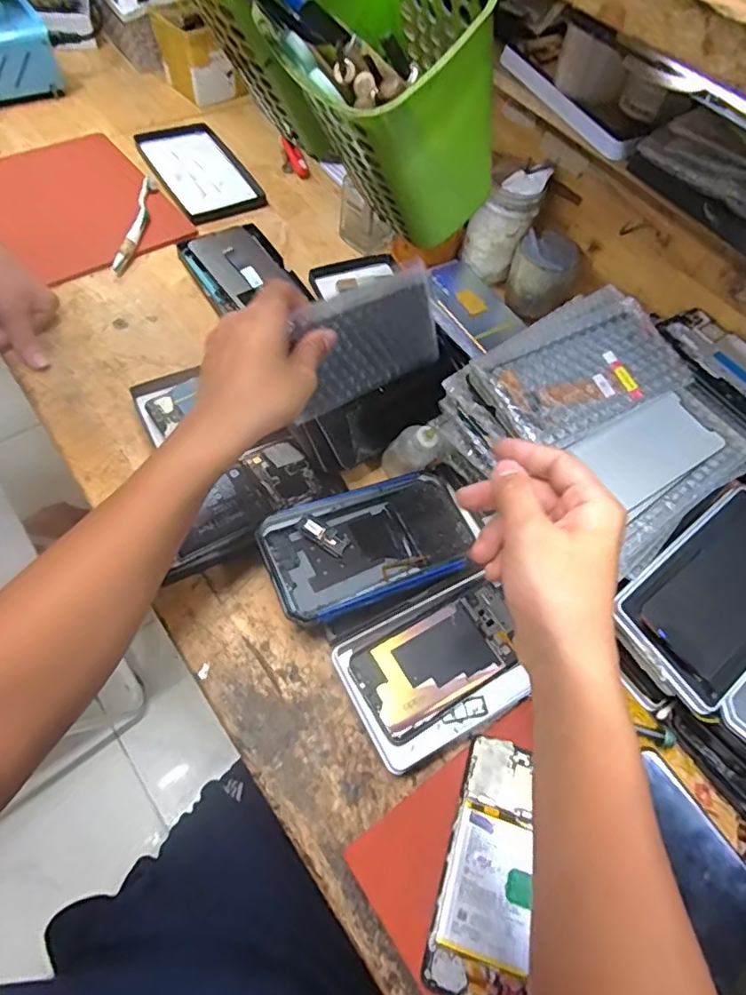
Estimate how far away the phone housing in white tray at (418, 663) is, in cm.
44.1
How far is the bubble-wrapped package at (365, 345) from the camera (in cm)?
47.8
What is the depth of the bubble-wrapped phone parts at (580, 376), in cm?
44.9
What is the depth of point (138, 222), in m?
0.662
